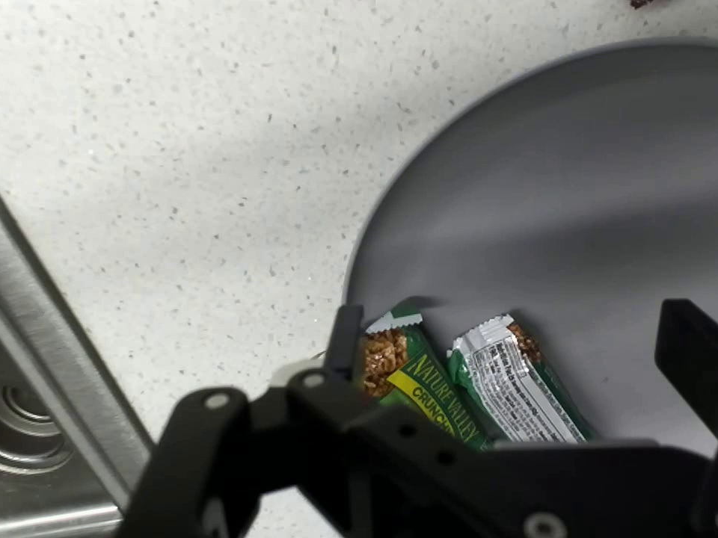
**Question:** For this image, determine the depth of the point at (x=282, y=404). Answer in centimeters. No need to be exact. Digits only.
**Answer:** 12

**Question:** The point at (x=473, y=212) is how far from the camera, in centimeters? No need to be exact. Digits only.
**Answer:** 25

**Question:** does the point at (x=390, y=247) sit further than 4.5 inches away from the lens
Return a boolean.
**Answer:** True

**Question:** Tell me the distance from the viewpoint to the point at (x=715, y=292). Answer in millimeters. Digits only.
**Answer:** 258

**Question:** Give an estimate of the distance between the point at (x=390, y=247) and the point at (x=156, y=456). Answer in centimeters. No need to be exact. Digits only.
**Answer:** 17

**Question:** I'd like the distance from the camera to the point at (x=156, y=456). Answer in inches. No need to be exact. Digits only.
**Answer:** 4

